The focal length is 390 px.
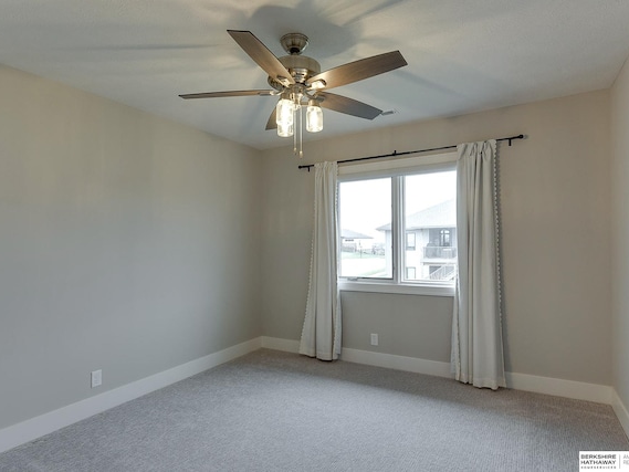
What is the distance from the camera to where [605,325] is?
3.24 metres

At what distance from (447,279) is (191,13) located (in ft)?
10.5

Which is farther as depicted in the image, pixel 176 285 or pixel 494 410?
pixel 176 285

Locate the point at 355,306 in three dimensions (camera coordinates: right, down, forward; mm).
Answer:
(457, 796, 4388)

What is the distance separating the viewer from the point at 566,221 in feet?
11.1

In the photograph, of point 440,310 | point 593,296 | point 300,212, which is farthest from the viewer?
point 300,212

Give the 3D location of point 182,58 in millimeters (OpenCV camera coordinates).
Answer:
(-874, -1180, 2559)

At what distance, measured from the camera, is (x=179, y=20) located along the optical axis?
2.14 metres

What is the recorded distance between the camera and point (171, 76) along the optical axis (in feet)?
9.32

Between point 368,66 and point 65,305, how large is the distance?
2.72 meters

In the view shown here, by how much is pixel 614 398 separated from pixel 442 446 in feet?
5.31

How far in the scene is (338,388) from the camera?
3559 millimetres

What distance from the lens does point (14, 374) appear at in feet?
8.53

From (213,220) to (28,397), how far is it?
2.26 m

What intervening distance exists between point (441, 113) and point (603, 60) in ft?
4.27

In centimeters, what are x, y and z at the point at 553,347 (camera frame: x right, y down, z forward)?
(205, 96, 341)

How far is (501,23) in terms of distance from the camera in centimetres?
224

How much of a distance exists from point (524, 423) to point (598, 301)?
122 cm

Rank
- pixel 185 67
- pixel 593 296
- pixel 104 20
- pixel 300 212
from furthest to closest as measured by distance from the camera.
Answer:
pixel 300 212, pixel 593 296, pixel 185 67, pixel 104 20

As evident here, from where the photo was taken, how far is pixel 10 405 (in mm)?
2569

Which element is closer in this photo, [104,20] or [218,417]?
[104,20]

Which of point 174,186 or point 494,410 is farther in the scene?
point 174,186

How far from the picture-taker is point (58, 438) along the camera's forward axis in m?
2.66
